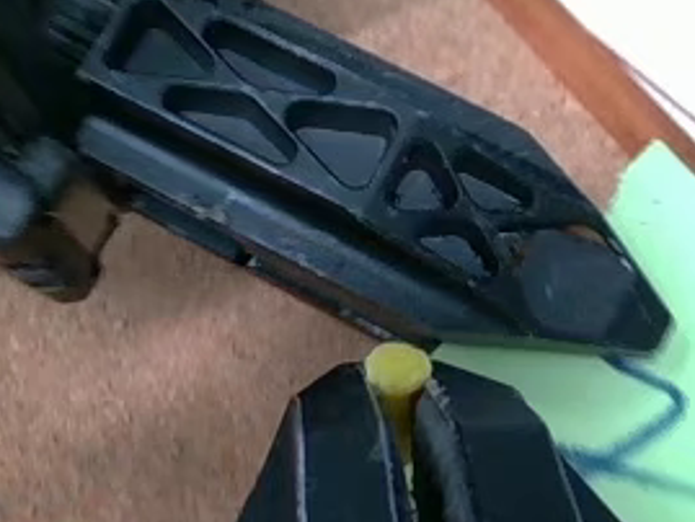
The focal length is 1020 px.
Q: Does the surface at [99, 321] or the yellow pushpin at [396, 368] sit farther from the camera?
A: surface at [99, 321]
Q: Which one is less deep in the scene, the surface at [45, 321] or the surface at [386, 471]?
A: surface at [386, 471]
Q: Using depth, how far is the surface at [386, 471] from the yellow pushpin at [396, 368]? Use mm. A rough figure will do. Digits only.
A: 23
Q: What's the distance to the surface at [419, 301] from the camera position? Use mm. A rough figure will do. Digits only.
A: 123
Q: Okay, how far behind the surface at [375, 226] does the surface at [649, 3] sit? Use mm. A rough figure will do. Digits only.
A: 211
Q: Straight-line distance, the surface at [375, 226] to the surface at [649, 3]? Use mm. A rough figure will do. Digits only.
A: 242
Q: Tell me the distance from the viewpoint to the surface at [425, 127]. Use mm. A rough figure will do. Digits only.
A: 122
